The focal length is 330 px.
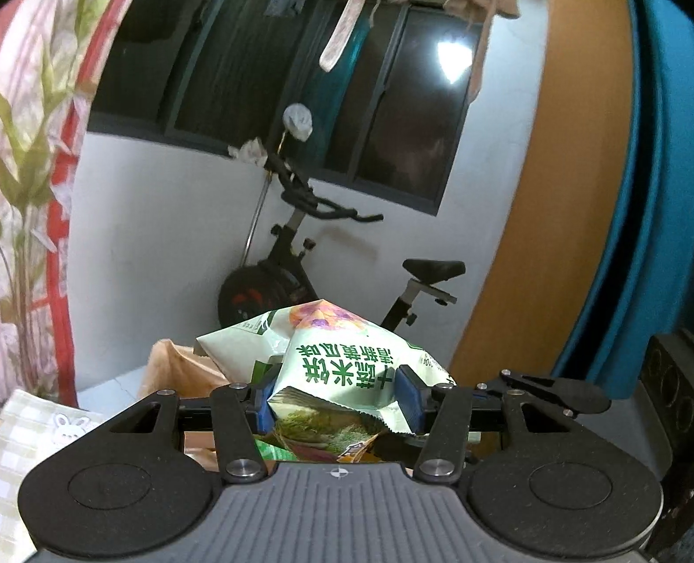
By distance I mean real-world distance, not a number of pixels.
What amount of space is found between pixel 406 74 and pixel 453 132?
1.421 feet

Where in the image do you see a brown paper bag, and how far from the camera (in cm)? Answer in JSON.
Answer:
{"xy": [179, 369], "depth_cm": 36.8}

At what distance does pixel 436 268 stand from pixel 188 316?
1125mm

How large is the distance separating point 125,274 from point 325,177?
3.547 feet

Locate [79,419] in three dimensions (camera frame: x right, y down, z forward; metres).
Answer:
(-0.455, 0.231, 0.383)

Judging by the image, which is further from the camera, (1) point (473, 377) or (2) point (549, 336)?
(1) point (473, 377)

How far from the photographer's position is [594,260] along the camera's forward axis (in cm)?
69.0

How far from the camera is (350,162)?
1658 millimetres

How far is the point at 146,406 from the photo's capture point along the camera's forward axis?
7.7 centimetres

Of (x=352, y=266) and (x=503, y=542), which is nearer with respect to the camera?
(x=503, y=542)

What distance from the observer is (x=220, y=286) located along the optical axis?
62.55 inches

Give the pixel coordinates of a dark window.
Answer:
[267, 85]

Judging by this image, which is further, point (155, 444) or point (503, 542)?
point (155, 444)

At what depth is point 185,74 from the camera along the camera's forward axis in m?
1.043

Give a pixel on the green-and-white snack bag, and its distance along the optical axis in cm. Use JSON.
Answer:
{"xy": [342, 373], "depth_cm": 13.3}

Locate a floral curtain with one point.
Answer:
(34,173)

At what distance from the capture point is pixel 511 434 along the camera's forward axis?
0.068 meters

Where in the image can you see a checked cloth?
(20, 445)

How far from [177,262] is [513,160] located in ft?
4.953

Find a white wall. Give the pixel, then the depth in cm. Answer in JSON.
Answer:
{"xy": [160, 242], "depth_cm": 116.2}

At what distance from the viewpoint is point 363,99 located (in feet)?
5.276

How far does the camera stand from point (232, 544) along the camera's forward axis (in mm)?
37

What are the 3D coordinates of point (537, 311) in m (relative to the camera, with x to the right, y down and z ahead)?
(0.505, 0.075, 0.767)
